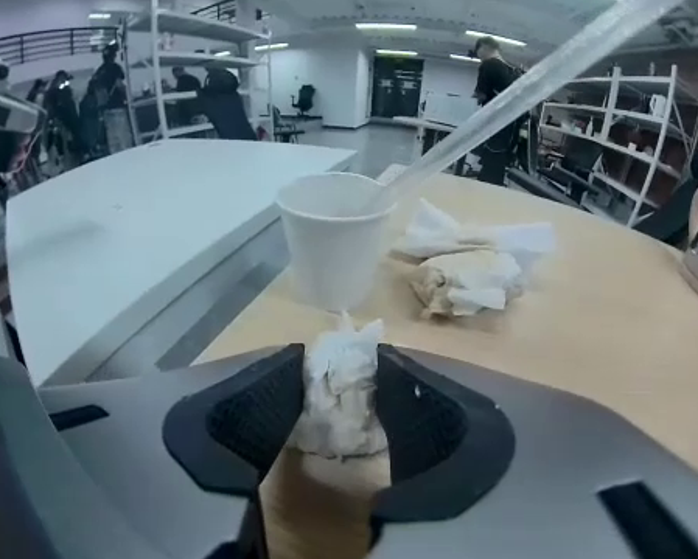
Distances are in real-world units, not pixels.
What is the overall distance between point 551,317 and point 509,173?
616mm

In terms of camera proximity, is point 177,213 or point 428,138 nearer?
point 177,213

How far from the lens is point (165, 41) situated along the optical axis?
3.657 ft

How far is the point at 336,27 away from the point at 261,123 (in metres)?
3.245

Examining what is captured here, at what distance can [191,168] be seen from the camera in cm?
36.2

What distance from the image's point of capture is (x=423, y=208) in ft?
0.635

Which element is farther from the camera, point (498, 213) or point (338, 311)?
point (498, 213)

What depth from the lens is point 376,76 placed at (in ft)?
15.961

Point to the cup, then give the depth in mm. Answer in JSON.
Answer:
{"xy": [338, 239], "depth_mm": 115}

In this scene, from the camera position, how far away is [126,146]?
189.4 centimetres

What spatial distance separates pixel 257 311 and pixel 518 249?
7.45 inches

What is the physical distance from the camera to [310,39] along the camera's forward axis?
4.115 m

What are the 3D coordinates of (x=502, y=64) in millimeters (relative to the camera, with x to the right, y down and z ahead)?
(1181, -1514, 1113)

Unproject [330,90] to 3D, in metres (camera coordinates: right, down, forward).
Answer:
(-0.467, -5.039, 5.063)

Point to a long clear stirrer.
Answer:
(574,58)

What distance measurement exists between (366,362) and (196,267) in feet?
0.530

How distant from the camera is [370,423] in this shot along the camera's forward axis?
106 mm

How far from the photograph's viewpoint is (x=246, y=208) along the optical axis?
243mm

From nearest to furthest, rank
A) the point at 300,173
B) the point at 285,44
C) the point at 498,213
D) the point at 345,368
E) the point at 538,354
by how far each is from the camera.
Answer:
the point at 345,368
the point at 538,354
the point at 498,213
the point at 300,173
the point at 285,44

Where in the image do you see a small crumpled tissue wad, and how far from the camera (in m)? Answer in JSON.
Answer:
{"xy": [341, 402], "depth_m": 0.106}
